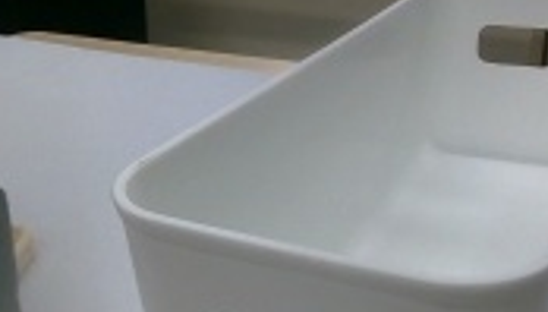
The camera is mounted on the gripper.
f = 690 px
Query: is the spot at (464,89) closer than 7 in to the camera
Result: no
Query: Distance of the spot at (272,14) from the lens (inches)? No need to be exact. Use a full sentence.
Result: The distance between the lens and the spot at (272,14) is 69 in.
Query: Work out how far the spot at (177,288) is from the camera's viewpoint. (Unit: inches) No need to be exact. Use a full sentence.
Result: From the viewpoint of this photo, the spot at (177,288) is 6 in away.
Query: 10 in — is the spot at (137,99) closer than that to the camera?
Result: no
Query: What's the straight distance from the spot at (499,52) over to the spot at (177,288) (inches)? No need to be exact. Use a full sentence.
Result: The distance from the spot at (499,52) to the spot at (177,288) is 59 in.
Query: Figure out whether the spot at (165,269) or the spot at (499,52) is nearer the camera. Use a full sentence.
Result: Of the spot at (499,52) and the spot at (165,269), the shallower in depth is the spot at (165,269).
Query: Is the spot at (228,184) more distant from the camera than 14 in?
Result: no
